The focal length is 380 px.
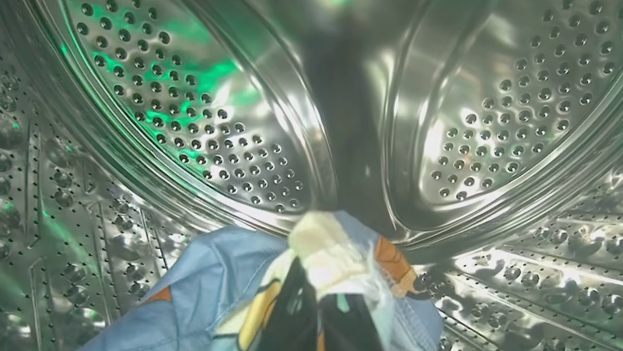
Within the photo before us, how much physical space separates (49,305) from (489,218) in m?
0.325

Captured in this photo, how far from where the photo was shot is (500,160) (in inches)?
11.92

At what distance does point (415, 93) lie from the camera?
290 millimetres

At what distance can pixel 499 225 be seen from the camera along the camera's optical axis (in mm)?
311

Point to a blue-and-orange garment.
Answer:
(159, 342)

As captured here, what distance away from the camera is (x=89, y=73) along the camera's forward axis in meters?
0.299

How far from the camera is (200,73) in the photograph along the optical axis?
0.307m

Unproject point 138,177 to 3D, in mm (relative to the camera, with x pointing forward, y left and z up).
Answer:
(325, 146, -2)

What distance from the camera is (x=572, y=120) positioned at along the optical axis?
0.281m

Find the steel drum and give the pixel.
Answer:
[532,77]

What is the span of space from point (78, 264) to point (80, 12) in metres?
0.180

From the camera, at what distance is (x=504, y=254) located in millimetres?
303

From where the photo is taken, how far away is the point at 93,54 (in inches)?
11.62

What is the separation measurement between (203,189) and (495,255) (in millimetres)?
257

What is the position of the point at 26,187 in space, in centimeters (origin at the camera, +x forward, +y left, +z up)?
(25.4, 18.9, -0.8)

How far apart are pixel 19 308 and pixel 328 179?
0.227 m

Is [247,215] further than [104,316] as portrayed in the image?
Yes
